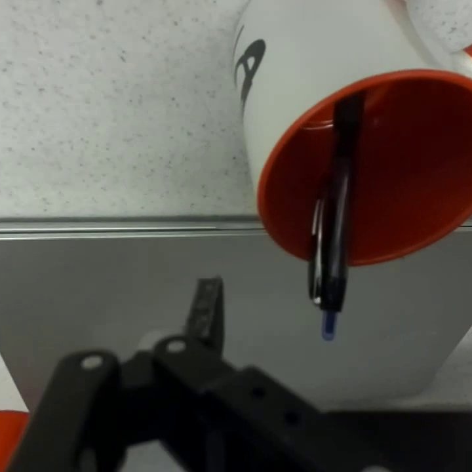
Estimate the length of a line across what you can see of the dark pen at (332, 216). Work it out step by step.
Physical span ≈ 1.3 cm
Edges: (314, 215), (348, 218)
Span in pixels = sqrt((348 - 314)^2 + (218 - 215)^2) = 34 px
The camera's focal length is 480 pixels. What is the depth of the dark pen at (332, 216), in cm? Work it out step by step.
Distance from the camera = focal length * physical span / span in pixels = 480 * 1.3 / 34 = 18.4 cm
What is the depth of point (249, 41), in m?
0.189
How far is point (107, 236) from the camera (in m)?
0.270
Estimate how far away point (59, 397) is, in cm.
9.7
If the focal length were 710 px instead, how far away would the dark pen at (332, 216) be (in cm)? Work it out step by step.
Distance from the camera = focal length * physical span / span in pixels = 710 * 1.3 / 34 = 27.1 cm
